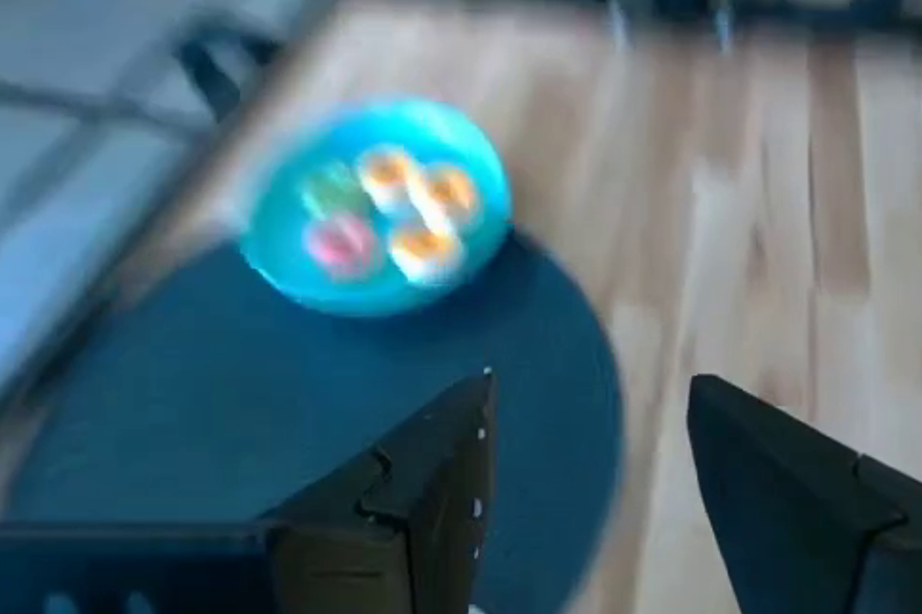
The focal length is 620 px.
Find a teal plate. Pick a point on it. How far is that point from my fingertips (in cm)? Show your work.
Where the fingertips would meet: at (606, 407), depth: about 11.0 cm
Teal plate: at (420, 126), depth: about 51.6 cm
Ahead = object depth - fingertip depth = 51.6 - 11.0 = 40.6 cm
Right of the fingertips: about -11.8 cm
Down from the fingertips: about -16.3 cm
Straight-line distance = sqrt(ahead^2 + right^2 + down^2) = sqrt(40.6^2 + (-11.8)^2 + (-16.3)^2) = 45.3 cm
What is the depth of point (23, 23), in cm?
223.8
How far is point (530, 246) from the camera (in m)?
0.470
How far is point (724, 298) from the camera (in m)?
0.447
